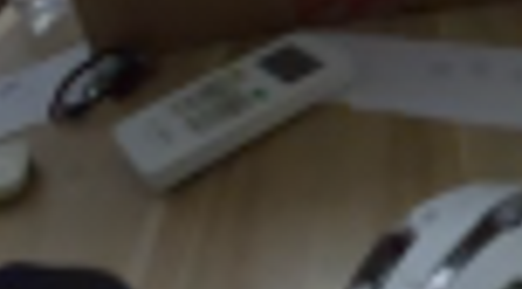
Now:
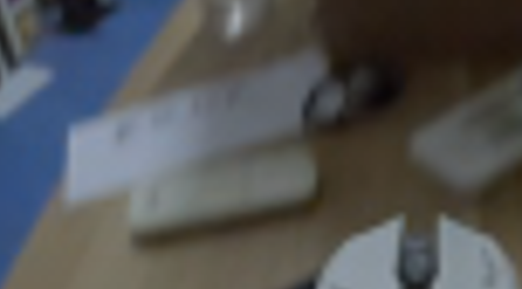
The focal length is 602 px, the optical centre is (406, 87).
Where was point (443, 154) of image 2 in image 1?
[138, 140]
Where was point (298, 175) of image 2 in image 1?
[11, 165]
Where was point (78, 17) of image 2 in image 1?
hidden
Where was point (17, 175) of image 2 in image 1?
out of view
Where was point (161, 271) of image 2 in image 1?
out of view
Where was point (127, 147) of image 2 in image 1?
out of view
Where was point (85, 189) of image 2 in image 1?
out of view
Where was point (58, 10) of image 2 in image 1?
out of view
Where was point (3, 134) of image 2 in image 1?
out of view
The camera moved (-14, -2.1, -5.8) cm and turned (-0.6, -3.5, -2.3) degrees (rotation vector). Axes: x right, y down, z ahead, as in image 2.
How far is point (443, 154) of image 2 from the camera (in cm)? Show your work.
Match in image 1: (138, 140)
Lens distortion: too large to triangulate
Depth by eye ~ 35.3 cm
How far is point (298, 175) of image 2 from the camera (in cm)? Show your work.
Match in image 1: (11, 165)
Lens distortion: too large to triangulate
Depth by eye ~ 35.3 cm
